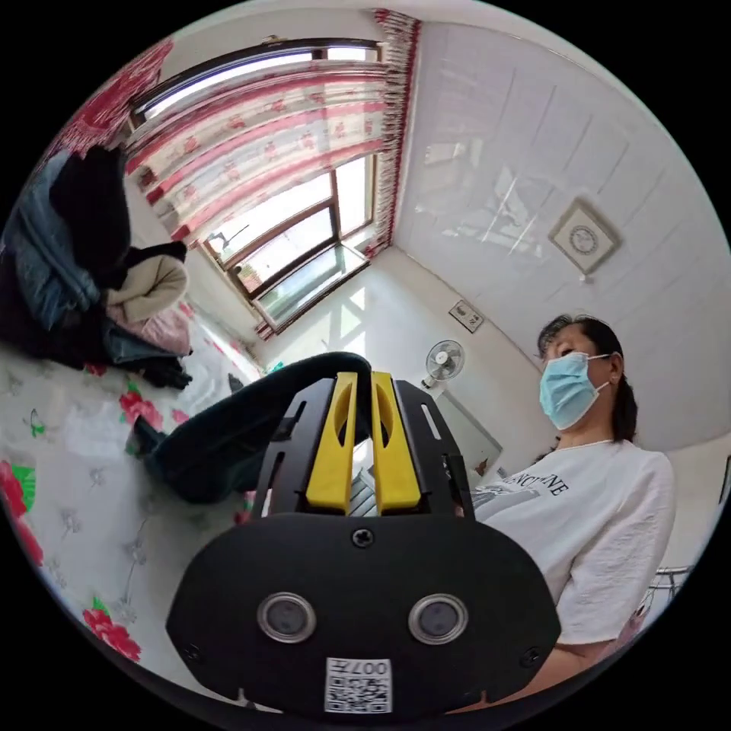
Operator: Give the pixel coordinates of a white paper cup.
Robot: Not in this picture.
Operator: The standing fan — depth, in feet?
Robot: 7.1 ft.
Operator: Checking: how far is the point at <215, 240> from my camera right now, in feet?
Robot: 4.6 ft.
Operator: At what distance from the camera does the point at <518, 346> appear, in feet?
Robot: 8.2 ft.
